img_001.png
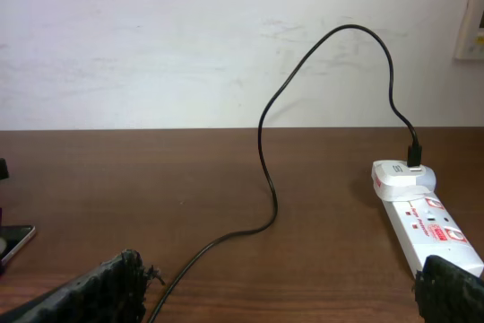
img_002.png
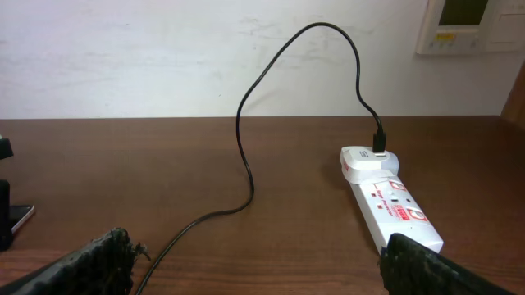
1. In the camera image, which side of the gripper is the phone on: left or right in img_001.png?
left
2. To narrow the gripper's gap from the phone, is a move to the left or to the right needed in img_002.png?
left
